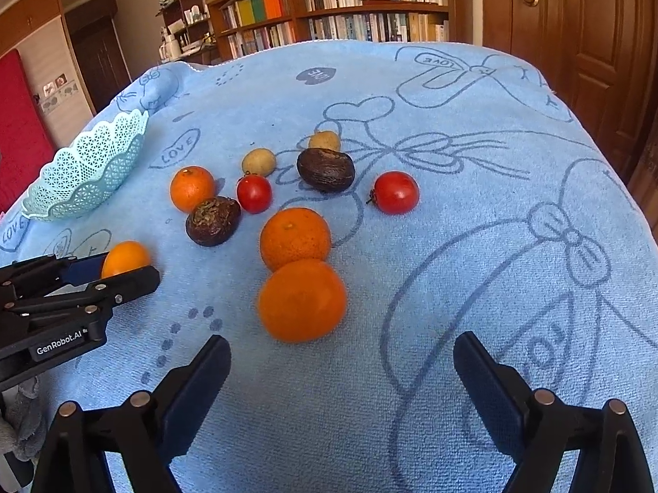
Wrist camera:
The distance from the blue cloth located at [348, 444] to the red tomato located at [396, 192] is 0.14 metres.
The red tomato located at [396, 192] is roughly 0.03 metres across.
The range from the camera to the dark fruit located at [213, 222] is 0.18 metres.
